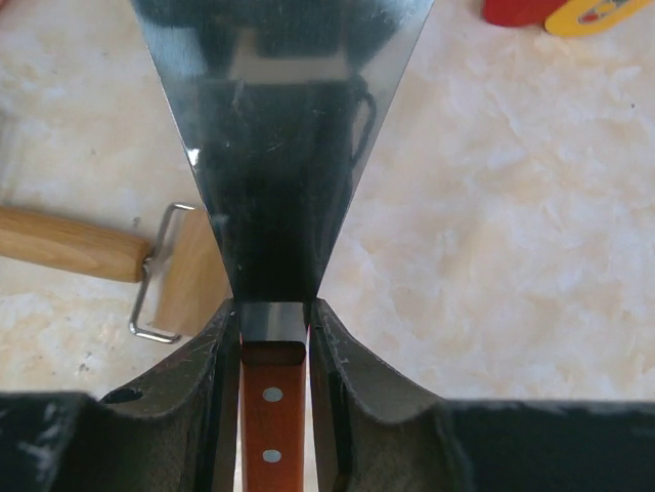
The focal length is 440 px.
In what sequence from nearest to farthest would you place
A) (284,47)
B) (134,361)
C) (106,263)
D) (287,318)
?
(284,47) → (287,318) → (106,263) → (134,361)

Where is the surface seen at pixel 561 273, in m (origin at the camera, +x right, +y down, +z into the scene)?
(0.140, 0.016, 0.277)

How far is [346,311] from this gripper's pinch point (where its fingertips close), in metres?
0.109

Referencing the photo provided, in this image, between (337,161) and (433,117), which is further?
(433,117)

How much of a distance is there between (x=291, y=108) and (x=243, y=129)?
11 mm

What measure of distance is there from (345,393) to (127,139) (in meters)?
0.211

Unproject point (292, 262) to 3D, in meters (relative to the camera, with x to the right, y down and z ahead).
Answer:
(-0.010, 0.005, 0.119)

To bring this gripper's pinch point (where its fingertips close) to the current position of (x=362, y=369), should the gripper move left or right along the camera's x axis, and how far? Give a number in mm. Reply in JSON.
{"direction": "right", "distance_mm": 24}

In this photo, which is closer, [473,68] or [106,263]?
[106,263]

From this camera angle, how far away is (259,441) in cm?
13.5

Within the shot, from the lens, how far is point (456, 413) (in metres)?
0.034

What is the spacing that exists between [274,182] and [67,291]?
0.180 m

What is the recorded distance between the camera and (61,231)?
0.664 feet

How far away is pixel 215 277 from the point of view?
0.211 meters

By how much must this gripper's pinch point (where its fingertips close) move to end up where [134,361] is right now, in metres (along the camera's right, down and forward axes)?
(-0.088, 0.041, 0.083)

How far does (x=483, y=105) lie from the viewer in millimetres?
271

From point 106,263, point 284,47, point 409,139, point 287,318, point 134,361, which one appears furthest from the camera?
point 409,139

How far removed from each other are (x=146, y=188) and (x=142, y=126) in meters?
0.034

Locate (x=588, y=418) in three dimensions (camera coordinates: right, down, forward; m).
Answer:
(0.019, 0.013, 0.034)

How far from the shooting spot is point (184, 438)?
0.055 metres

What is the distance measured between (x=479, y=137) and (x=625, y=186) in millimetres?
98

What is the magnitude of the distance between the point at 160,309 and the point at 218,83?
0.472 ft

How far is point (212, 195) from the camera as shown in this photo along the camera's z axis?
0.104 metres

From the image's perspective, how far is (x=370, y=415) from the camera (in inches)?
2.16

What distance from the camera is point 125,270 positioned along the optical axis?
0.679 ft

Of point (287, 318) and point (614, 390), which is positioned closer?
point (287, 318)

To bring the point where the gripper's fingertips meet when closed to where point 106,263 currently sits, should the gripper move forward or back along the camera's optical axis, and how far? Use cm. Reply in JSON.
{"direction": "forward", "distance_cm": 5.7}
